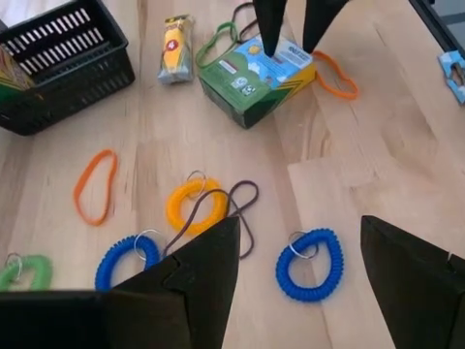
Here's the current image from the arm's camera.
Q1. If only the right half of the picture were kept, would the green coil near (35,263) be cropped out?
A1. yes

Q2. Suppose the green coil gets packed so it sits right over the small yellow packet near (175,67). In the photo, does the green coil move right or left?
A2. right

